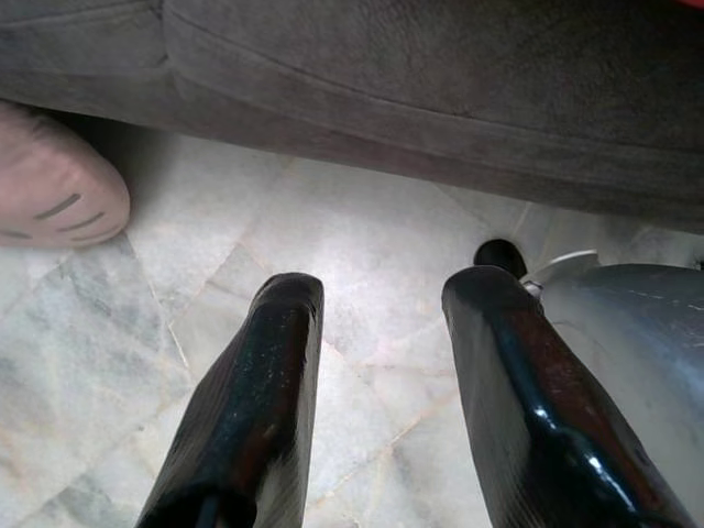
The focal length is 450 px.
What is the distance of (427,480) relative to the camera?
0.642 metres

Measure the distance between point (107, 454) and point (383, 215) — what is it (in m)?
0.615

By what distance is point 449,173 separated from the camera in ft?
1.061

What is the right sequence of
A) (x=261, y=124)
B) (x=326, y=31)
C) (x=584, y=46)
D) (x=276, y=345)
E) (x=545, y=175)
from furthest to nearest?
(x=261, y=124) → (x=545, y=175) → (x=326, y=31) → (x=584, y=46) → (x=276, y=345)

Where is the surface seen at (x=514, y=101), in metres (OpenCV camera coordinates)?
(0.086, -0.087, 0.241)

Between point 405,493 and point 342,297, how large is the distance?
0.978 feet

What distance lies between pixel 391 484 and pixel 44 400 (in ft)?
2.008

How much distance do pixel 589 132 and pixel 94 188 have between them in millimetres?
602

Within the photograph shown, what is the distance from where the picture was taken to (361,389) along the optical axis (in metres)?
0.659

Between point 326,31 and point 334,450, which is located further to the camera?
point 334,450

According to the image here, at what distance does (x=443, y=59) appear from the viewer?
237mm

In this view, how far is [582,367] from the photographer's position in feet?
0.209

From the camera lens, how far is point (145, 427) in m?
0.737

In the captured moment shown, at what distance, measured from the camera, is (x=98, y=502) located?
30.06 inches

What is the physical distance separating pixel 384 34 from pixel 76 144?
1.636ft

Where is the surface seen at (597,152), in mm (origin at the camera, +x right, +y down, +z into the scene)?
(137, -62, 252)

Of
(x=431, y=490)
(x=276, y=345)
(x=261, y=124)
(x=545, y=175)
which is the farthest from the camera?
(x=431, y=490)

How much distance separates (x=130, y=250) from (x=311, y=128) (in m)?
0.538

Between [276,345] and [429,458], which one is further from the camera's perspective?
[429,458]

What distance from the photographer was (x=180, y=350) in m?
0.717

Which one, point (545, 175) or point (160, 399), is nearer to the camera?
point (545, 175)

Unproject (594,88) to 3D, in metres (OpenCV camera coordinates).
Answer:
(0.119, -0.087, 0.223)

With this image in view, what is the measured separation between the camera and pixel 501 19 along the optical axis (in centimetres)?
21.6
